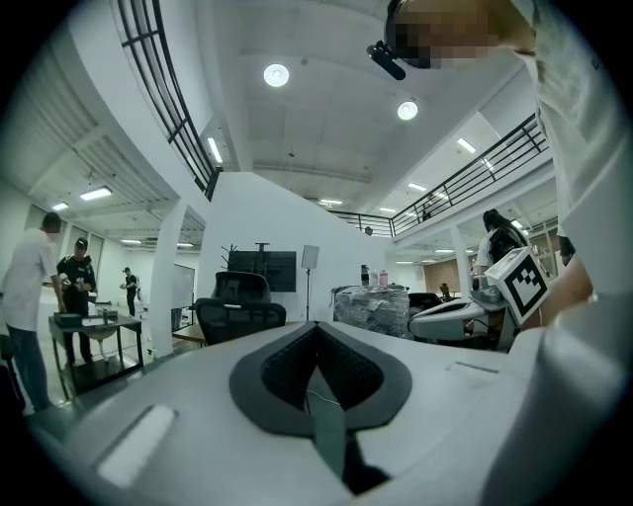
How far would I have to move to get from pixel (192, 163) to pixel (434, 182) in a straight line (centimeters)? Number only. 883.9
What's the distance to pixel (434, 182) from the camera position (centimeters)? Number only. 563.5
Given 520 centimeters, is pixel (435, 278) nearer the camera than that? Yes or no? No.
